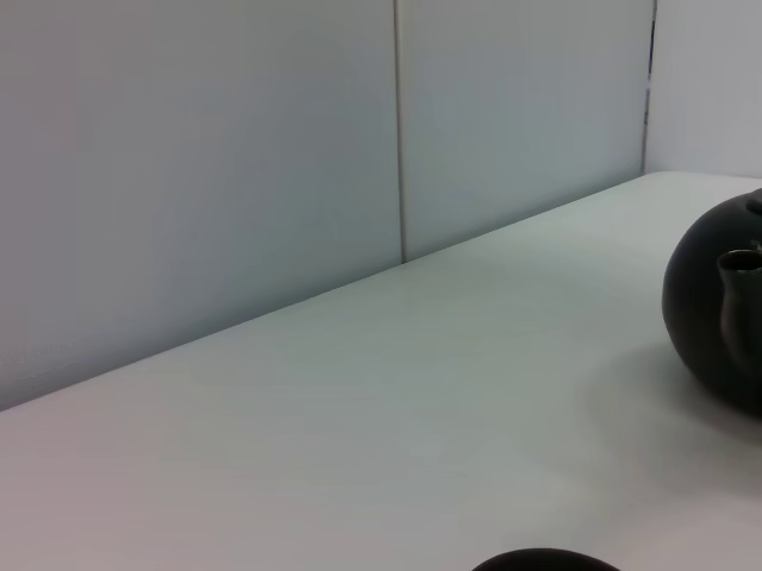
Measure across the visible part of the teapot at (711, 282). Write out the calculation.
Physical size ≈ 8.2 cm
Endpoints: (711, 208), (711, 393)
Size in the image = 393 - 208 = 185 px
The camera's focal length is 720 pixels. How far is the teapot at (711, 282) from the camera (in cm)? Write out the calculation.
Depth = focal length * physical size / size in the image = 720 * 8.2 / 185 = 31.9 cm
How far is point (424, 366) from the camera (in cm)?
38.4
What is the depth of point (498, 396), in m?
0.35
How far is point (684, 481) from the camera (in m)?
0.28
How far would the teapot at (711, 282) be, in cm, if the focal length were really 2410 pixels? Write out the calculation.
Depth = focal length * physical size / size in the image = 2410 * 8.2 / 185 = 106.8 cm
